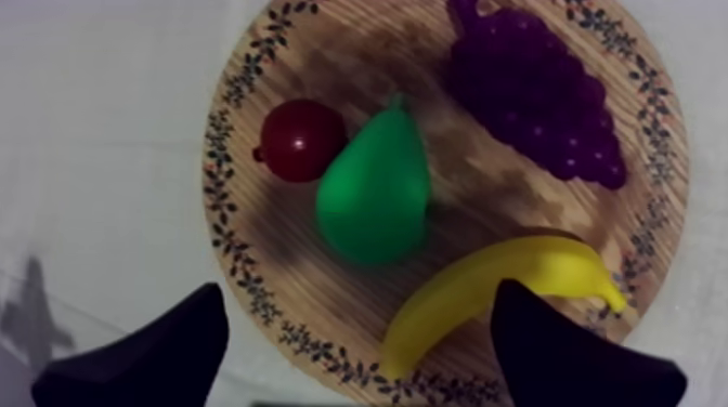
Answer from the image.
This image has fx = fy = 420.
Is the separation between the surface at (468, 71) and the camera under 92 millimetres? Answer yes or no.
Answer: No
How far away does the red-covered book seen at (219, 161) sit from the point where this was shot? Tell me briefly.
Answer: I can't find the red-covered book in this picture.
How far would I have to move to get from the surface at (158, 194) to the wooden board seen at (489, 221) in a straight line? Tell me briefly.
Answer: They're about 235 millimetres apart.
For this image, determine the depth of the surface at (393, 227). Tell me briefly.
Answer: I'd say 200 millimetres.
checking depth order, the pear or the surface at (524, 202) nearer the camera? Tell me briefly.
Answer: Going with the pear.
